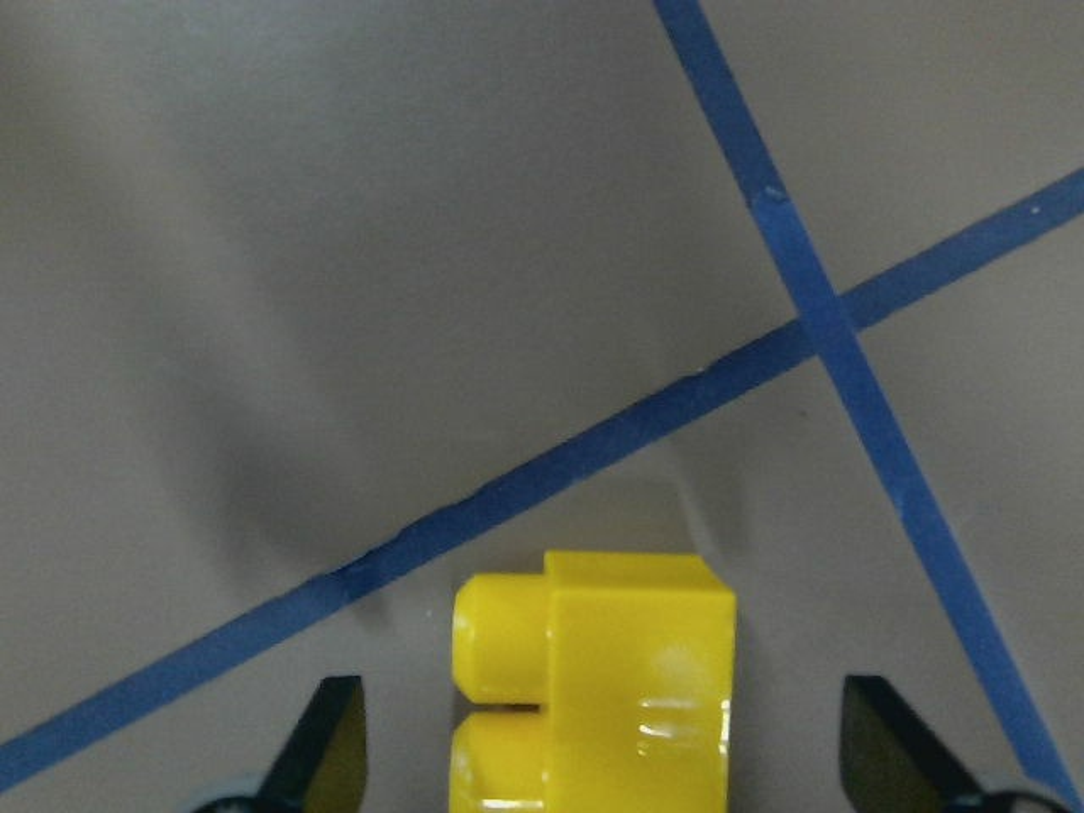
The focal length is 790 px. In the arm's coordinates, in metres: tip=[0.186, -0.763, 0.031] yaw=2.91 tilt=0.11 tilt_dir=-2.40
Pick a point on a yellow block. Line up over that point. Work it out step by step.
Yellow block: pixel (615, 642)
Spot straight below the gripper: (607, 691)
Gap right in the picture ~ 0.002 m
Gap up in the picture ~ 0.011 m
Picture right, in the arm's axes = (cos(yaw), sin(yaw)) = (cos(2.91), sin(2.91)) = (-0.973, 0.230)
Picture up, in the arm's axes = (-sin(yaw), cos(yaw)) = (-0.230, -0.973)
Move = gap right * picture right + gap up * picture up = 0.002 * (-0.973, 0.230) + 0.011 * (-0.230, -0.973) = (-0.004, -0.010) m
New position = tip + move = (0.186, -0.763) + (-0.004, -0.010) = (0.182, -0.773) m
Length of the move = sqrt((-0.004)**2 + (-0.010)**2) = 0.011 m
Lined up before moving (within 0.02 m)? 0.011 < 0.02, so yes
